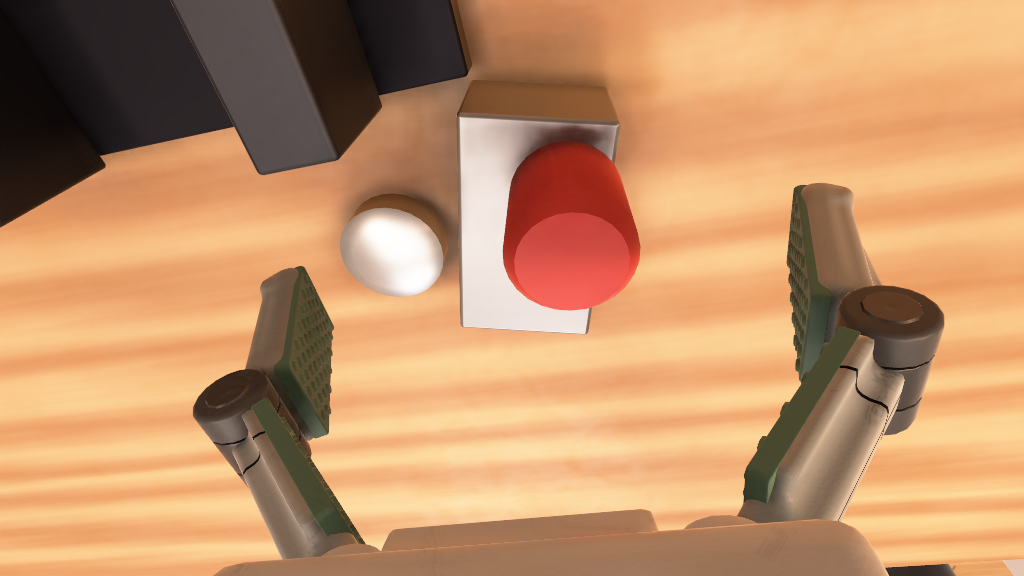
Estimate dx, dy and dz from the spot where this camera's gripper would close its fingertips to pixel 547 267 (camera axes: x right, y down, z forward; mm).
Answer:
(3, 1, 10)

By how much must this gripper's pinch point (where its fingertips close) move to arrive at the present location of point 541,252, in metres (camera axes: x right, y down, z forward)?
(0.001, -0.003, 0.007)

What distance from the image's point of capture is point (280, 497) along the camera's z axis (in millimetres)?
97

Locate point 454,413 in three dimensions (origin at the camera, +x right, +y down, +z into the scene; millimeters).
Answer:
(-38, 83, 355)

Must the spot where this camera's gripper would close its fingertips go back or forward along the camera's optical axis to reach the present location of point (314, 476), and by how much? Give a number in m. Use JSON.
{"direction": "back", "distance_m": 0.066}

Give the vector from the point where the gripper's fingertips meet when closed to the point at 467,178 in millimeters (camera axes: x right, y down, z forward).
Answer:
(-25, -35, 48)

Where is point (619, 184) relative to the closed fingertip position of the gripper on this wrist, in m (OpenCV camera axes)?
(0.029, -0.028, 0.025)

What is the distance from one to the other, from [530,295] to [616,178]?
52 mm

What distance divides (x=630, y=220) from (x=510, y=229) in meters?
0.037

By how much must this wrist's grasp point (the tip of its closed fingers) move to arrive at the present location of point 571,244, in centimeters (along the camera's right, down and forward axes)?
(1.0, -0.6, 0.5)

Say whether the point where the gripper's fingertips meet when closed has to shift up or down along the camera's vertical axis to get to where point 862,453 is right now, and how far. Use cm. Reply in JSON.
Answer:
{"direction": "down", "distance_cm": 3.3}

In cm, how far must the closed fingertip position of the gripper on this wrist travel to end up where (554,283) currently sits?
1.6

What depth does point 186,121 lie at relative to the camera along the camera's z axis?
23.1cm

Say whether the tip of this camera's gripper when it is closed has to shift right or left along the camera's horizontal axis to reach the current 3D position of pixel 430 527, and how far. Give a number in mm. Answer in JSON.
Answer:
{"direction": "left", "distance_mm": 19}

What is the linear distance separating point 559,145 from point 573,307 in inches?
2.37

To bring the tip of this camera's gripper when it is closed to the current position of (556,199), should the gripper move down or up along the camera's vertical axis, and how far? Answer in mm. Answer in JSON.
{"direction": "up", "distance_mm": 19}

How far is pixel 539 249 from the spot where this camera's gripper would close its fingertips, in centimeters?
0.8

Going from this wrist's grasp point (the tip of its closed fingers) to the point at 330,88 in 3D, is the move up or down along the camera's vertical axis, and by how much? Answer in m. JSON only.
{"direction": "up", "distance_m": 0.058}

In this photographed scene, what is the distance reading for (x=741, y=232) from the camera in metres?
0.269

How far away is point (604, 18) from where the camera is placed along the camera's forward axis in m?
0.217
